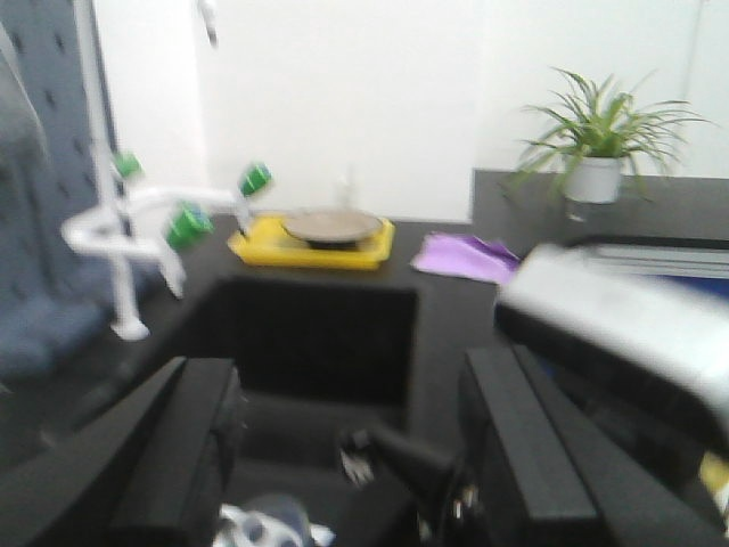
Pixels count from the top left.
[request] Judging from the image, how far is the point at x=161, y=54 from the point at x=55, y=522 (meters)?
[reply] I get 1.344 meters.
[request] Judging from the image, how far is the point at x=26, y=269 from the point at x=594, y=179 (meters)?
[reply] I get 1.416 meters.
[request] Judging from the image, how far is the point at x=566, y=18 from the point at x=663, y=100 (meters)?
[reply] I get 0.431 meters.
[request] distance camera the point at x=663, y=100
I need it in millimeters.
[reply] Approximately 1889 millimeters.
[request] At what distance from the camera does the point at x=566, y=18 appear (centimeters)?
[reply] That's 183.9 centimeters.
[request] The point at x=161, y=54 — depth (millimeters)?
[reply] The point at x=161, y=54 sits about 1263 millimeters away.
